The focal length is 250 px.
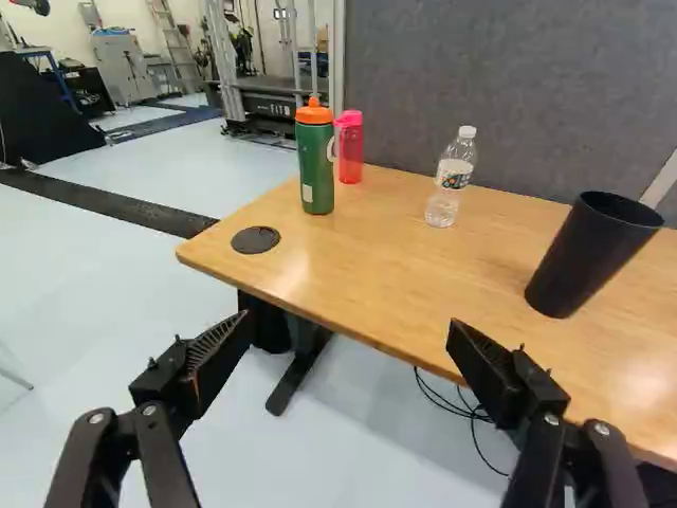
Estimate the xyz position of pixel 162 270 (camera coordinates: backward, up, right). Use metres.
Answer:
(-1.437, -0.039, -1.070)

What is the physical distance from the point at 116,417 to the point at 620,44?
90.8cm

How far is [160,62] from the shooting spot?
510.2 cm

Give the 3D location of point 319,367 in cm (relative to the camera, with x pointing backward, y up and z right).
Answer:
(-102.3, -42.4, -11.5)

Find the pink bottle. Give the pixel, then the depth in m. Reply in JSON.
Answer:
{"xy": [351, 151], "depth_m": 0.654}

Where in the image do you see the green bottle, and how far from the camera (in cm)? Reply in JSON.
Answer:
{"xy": [317, 169], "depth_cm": 50.3}

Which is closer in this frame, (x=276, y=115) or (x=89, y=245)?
(x=89, y=245)

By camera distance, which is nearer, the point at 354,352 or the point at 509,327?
the point at 509,327

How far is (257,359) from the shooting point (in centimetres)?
104.8

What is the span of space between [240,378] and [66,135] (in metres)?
3.720

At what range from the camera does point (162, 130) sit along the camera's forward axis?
356.1cm

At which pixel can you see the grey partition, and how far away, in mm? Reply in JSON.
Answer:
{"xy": [487, 91], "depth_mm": 617}

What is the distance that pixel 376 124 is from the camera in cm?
77.7

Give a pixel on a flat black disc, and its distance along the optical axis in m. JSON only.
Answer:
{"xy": [254, 240], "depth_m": 0.496}

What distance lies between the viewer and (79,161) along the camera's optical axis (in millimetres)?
2684

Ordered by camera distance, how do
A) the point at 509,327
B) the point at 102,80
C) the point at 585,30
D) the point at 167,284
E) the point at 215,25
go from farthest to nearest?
the point at 102,80, the point at 215,25, the point at 167,284, the point at 585,30, the point at 509,327

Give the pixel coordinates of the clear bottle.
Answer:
[450,180]

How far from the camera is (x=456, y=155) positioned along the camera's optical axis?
455mm

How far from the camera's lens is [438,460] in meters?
0.798

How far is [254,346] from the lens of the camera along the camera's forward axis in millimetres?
1089

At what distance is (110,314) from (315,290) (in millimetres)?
1379

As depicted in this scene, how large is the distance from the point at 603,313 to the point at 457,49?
646 millimetres
